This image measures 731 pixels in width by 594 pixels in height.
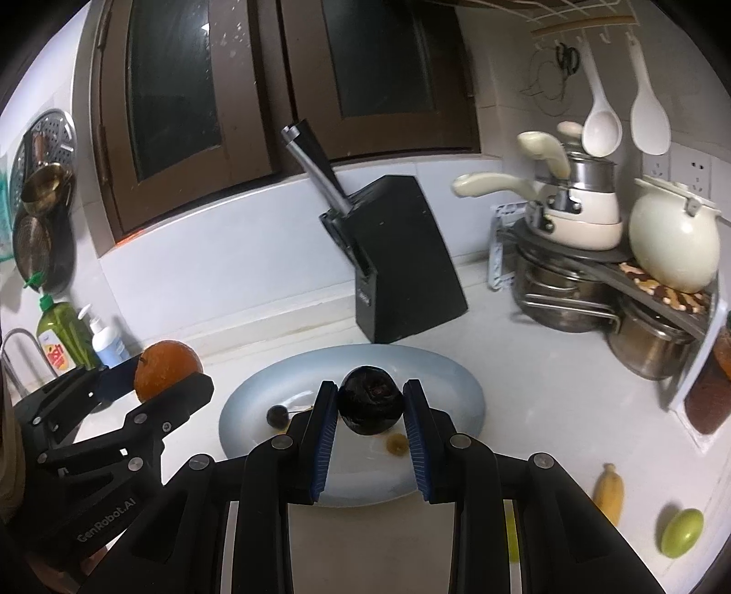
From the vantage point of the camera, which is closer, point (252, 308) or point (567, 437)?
point (567, 437)

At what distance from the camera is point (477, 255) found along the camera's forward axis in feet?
1.703

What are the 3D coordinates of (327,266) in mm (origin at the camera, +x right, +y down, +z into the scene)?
(-68, -79, 454)

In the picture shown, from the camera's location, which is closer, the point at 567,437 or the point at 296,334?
the point at 567,437

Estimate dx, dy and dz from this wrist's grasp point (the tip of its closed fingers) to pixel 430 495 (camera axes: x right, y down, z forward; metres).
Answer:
(0.015, 0.012, -0.066)

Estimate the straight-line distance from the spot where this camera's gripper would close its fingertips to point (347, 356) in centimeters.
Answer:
25.2

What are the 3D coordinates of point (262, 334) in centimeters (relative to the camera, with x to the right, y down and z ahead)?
(-18.6, 3.5, 46.4)

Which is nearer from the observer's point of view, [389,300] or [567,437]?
[567,437]

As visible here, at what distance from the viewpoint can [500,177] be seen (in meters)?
0.281

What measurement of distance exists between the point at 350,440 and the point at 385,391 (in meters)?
0.196

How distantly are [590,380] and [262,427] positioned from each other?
42.2cm

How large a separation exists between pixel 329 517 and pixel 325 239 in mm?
378

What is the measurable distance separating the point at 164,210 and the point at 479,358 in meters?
0.556

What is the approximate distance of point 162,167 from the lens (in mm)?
328

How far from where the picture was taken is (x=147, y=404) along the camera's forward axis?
0.305 ft

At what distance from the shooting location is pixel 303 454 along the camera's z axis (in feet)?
0.243

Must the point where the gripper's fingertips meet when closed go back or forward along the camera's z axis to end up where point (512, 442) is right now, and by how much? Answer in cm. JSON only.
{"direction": "forward", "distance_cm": 11.4}

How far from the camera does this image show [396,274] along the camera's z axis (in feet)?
1.189

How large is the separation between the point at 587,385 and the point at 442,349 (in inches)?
8.48

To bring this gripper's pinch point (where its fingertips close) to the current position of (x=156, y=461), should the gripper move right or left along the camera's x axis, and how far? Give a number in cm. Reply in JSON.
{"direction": "left", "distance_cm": 8.4}

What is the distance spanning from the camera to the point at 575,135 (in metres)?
0.262

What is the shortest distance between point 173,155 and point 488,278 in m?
0.597

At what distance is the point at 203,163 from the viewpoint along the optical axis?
0.341 m

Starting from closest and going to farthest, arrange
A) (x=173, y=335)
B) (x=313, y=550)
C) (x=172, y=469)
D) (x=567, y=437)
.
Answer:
(x=313, y=550) → (x=567, y=437) → (x=172, y=469) → (x=173, y=335)

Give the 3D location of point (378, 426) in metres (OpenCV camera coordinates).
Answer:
(0.004, 0.047, 0.112)

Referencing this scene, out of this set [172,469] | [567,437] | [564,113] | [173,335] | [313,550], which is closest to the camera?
[313,550]

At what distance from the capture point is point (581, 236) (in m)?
0.295
